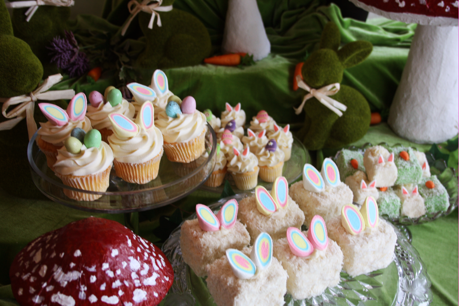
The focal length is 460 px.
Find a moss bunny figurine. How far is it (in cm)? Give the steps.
Location: (347, 96)
Edges: (331, 147), (337, 26)
Size in the image = √((337 − 331)² + (147 − 26)²) = 121 px
Actual size ≈ 21.2 cm
Depth = focal length × actual size / size in the image = 460 × 21.2 / 121 = 80.6 cm
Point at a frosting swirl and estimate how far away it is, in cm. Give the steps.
Location: (84, 160)
Edges: (54, 165), (113, 155)
Size in the image = √((113 − 54)² + (165 − 155)²) = 60 px
Actual size ≈ 7.0 cm
Depth = focal length × actual size / size in the image = 460 × 7.0 / 60 = 53.7 cm
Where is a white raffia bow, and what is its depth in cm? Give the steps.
Location: (321, 97)
Edges: (298, 86), (347, 106)
Size in the image = √((347 − 298)² + (106 − 86)²) = 53 px
Actual size ≈ 9.0 cm
Depth = focal length × actual size / size in the image = 460 × 9.0 / 53 = 78.1 cm
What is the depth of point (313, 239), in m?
0.499
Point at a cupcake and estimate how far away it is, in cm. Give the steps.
Location: (137, 146)
Edges: (138, 183), (142, 105)
Size in the image = √((142 − 138)² + (183 − 105)²) = 78 px
Actual size ≈ 9.7 cm
Depth = focal length × actual size / size in the image = 460 × 9.7 / 78 = 57.2 cm
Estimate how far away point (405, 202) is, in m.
0.694
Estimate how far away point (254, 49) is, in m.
0.873
